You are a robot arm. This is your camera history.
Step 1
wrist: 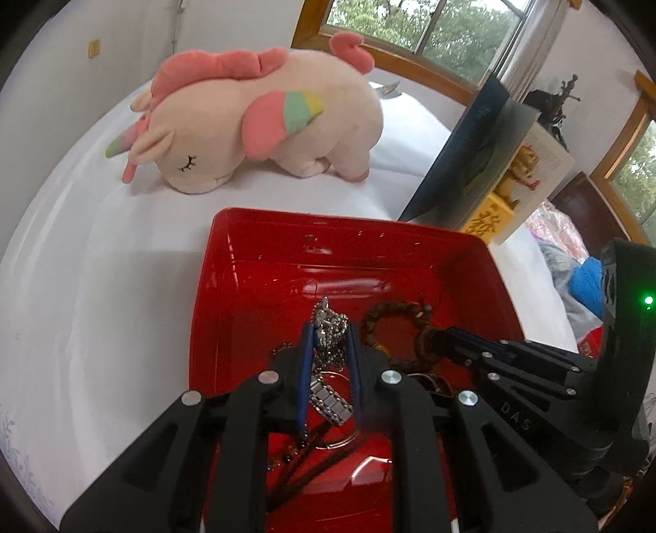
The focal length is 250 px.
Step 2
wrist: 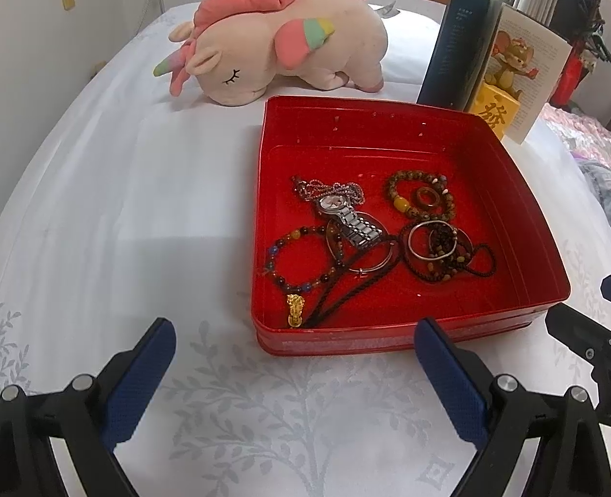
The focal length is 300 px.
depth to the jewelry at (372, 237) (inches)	9.5
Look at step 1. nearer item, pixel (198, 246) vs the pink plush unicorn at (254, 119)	pink plush unicorn at (254, 119)
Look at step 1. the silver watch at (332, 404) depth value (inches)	6.1
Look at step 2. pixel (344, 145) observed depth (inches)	12.7
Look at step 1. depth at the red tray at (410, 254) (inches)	9.4
